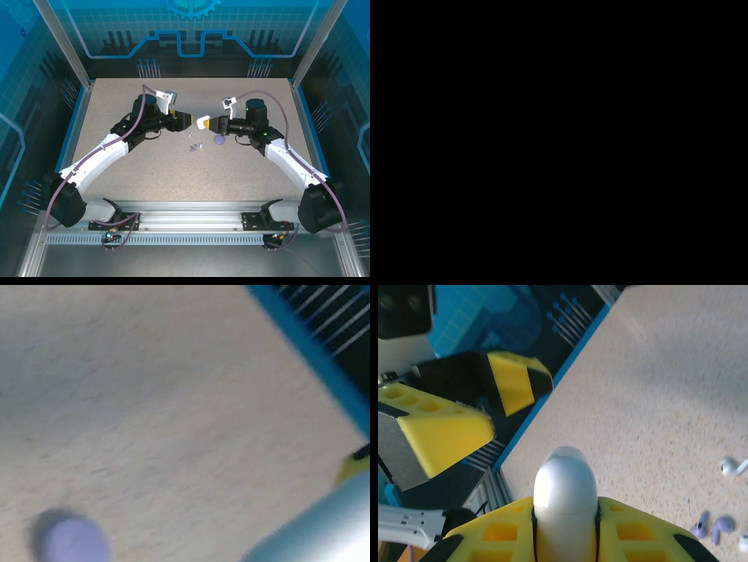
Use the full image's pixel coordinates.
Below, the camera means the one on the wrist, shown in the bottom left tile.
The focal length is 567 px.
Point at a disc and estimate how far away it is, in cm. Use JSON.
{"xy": [74, 549], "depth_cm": 37.4}
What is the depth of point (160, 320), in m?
0.581
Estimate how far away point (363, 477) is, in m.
0.139
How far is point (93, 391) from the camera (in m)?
0.485
